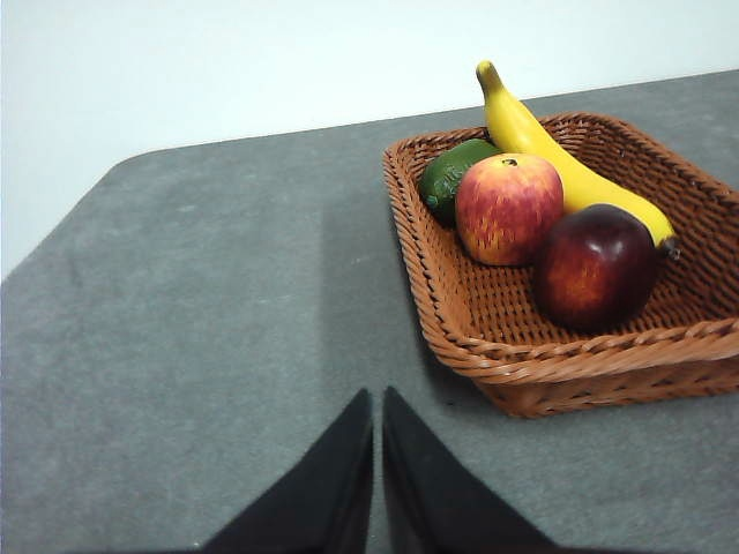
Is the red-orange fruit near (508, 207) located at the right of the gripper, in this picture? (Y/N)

Y

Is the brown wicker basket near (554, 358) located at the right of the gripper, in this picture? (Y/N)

Y

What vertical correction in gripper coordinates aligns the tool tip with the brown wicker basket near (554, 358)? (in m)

It's 0.032m down.

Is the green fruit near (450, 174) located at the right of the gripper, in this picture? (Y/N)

Y

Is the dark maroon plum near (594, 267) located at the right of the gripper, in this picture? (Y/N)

Y

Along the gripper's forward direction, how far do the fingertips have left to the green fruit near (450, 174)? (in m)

I'd say 0.281m.

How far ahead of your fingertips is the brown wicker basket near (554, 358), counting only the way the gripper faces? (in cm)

7.9cm in the pointing direction.

